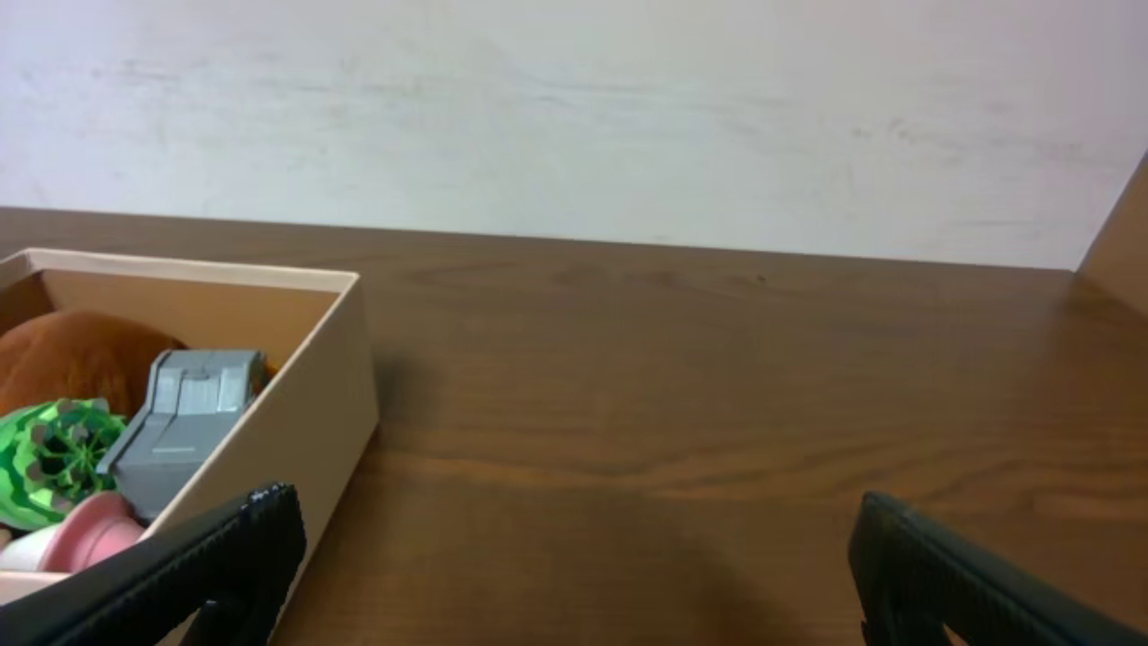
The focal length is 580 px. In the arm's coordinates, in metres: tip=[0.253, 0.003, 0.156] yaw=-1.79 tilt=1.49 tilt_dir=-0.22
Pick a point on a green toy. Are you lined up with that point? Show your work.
Green toy: at (58, 436)
Where the gripper would land if lowered vertically: below the picture
Offset right in the picture ≈ -0.207 m
Offset up in the picture ≈ 0.113 m
Picture right, in the arm's axes = (cos(yaw), sin(yaw)) = (cos(-1.79), sin(-1.79)) = (-0.217, -0.976)
Picture up, in the arm's axes = (-sin(yaw), cos(yaw)) = (0.976, -0.217)
Move = offset right × picture right + offset up × picture up = -0.207 × (-0.217, -0.976) + 0.113 × (0.976, -0.217) = (0.155, 0.178) m
Goal = tip + move = (0.253, 0.003) + (0.155, 0.178) = (0.408, 0.181) m
Distance to move = √(0.155² + 0.178²) = 0.236 m
Lined up (within 0.02 m)? 0.236 ≥ 0.02, so no
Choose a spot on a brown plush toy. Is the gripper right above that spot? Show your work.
Brown plush toy: at (78, 356)
Where the gripper would land if lowered vertically: below the picture
Offset right in the picture ≈ -0.231 m
Offset up in the picture ≈ 0.159 m
Picture right, in the arm's axes = (cos(yaw), sin(yaw)) = (cos(-1.79), sin(-1.79)) = (-0.217, -0.976)
Picture up, in the arm's axes = (-sin(yaw), cos(yaw)) = (0.976, -0.217)
Move = offset right × picture right + offset up × picture up = -0.231 × (-0.217, -0.976) + 0.159 × (0.976, -0.217) = (0.205, 0.191) m
Goal = tip + move = (0.253, 0.003) + (0.205, 0.191) = (0.458, 0.194) m
Distance to move = √(0.205² + 0.191²) = 0.280 m
Lined up (within 0.02 m)? 0.280 ≥ 0.02, so no
